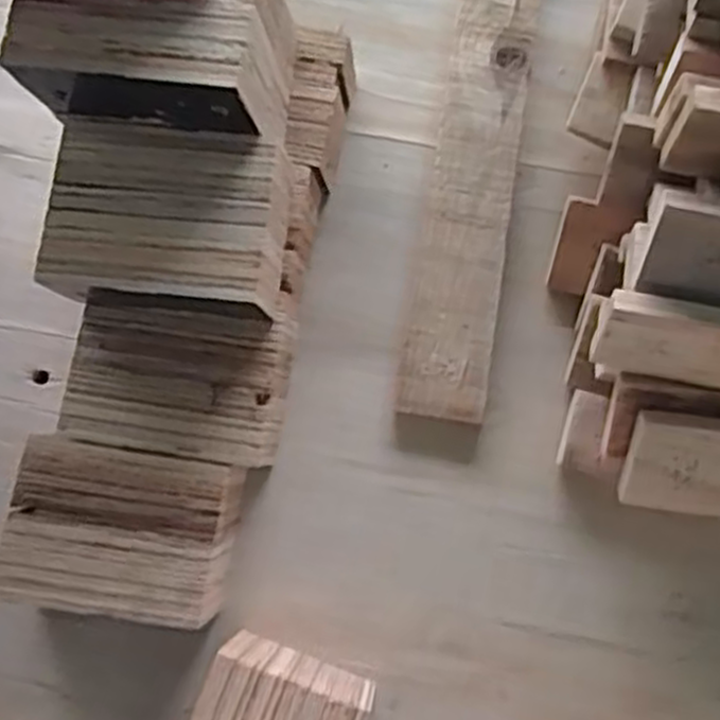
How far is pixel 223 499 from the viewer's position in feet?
1.654

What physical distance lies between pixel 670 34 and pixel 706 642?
384mm

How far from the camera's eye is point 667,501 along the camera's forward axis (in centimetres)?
49.6

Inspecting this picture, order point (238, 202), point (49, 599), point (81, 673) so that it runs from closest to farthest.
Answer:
point (238, 202) → point (49, 599) → point (81, 673)

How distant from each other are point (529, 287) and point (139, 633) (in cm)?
33.0

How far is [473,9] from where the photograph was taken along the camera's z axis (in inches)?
23.30

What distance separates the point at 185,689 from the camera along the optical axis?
0.552 metres

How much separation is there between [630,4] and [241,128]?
295 millimetres

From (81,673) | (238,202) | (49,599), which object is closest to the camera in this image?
(238,202)

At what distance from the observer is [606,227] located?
53.8 cm

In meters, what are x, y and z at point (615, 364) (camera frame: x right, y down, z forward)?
(0.147, 0.002, 0.474)

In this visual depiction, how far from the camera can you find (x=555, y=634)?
0.549 metres

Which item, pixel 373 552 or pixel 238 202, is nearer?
pixel 238 202

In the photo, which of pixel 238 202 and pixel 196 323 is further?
pixel 196 323

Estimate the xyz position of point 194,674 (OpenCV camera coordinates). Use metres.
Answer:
(-0.098, 0.188, 0.553)

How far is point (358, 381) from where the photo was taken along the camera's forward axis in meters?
0.572

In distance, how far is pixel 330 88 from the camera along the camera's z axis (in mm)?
528

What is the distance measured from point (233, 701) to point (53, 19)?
0.370 metres

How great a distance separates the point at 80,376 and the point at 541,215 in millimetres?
319

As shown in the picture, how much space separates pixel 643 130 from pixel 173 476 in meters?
0.336

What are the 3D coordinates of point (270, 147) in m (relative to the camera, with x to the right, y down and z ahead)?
(-0.049, -0.119, 0.463)

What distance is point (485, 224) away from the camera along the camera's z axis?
56.4cm

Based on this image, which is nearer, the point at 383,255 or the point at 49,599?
the point at 49,599
